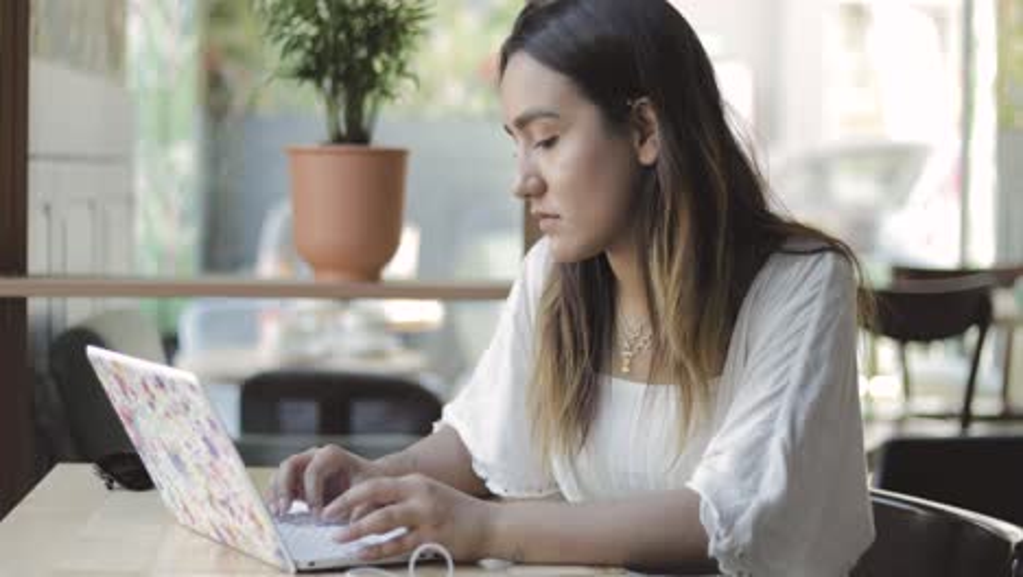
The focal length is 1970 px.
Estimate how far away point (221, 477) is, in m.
1.868
